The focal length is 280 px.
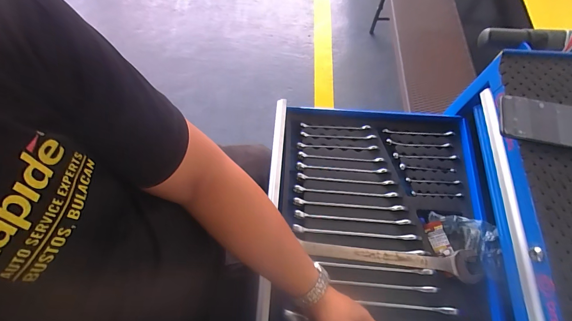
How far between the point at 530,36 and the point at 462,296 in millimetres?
501

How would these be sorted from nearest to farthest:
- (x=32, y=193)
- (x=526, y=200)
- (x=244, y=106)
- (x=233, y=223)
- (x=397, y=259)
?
(x=32, y=193) → (x=233, y=223) → (x=526, y=200) → (x=397, y=259) → (x=244, y=106)

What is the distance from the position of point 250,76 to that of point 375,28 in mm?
848

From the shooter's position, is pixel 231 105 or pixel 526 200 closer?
pixel 526 200

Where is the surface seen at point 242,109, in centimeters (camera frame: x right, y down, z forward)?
(-25.8, -30.2, 168.5)

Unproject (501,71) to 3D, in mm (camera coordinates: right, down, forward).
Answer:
(367, -152, 482)

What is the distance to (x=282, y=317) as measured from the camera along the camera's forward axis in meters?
0.471

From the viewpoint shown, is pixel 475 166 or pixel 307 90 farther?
pixel 307 90

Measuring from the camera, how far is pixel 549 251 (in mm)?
374

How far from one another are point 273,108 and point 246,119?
0.586ft

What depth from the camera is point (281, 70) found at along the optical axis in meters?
1.727

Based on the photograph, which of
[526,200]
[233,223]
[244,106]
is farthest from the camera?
[244,106]

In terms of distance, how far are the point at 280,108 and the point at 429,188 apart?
0.342m

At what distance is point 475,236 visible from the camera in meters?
0.516

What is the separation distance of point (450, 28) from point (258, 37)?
3.792ft

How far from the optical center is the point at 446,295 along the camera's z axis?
0.490m

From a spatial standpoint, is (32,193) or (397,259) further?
(397,259)

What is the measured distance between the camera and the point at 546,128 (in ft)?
1.398

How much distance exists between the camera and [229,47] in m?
1.844

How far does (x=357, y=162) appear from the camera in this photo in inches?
23.33

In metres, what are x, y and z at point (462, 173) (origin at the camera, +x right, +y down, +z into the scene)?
(0.358, 0.027, 0.574)

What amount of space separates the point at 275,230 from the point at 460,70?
52.36 inches

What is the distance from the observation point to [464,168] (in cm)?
57.7
